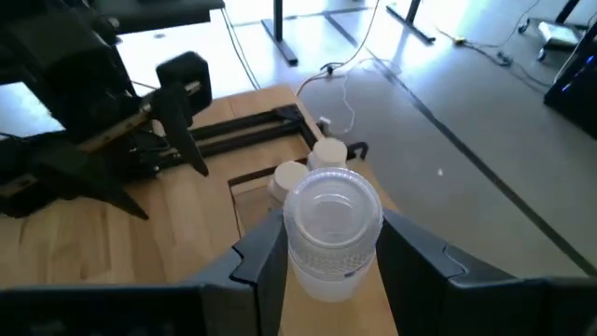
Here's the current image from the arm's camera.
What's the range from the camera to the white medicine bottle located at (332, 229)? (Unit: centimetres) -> 9 centimeters
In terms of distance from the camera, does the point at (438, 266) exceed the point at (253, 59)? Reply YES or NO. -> NO
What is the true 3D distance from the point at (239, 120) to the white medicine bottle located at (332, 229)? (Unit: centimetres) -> 63 centimeters
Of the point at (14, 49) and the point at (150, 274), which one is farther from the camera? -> the point at (150, 274)
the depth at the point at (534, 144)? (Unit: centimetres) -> 201 centimeters
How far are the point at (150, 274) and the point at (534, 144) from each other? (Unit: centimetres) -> 239 centimeters
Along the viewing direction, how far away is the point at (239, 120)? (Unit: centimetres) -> 69 centimeters
